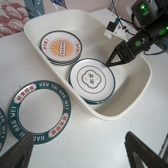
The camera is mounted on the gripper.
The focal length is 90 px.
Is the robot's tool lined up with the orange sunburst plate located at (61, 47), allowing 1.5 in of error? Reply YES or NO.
NO.
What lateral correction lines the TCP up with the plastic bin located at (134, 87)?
22.7 cm right.
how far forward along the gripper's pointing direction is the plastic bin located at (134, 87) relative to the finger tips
26.7 cm.
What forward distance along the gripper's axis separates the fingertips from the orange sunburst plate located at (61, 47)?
38.3 cm.
